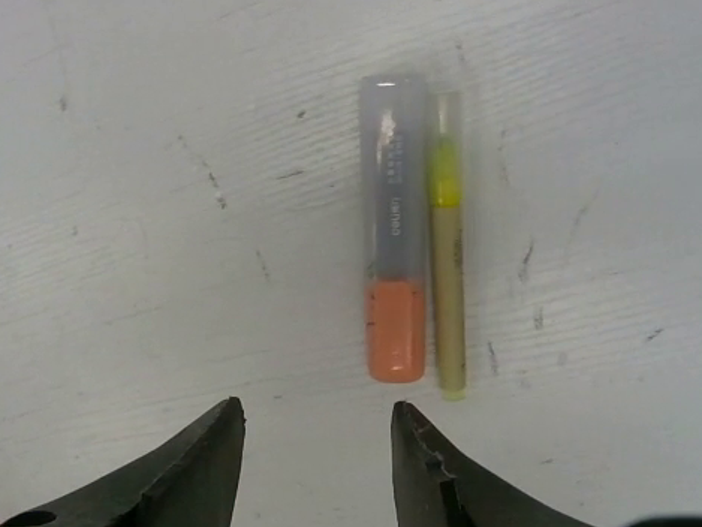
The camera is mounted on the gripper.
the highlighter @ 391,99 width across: 23 millimeters
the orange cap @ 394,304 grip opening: 23 millimeters
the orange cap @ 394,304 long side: 42 millimeters
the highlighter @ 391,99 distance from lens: 212 millimeters
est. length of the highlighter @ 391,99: 116 millimeters
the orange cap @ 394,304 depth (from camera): 230 millimeters
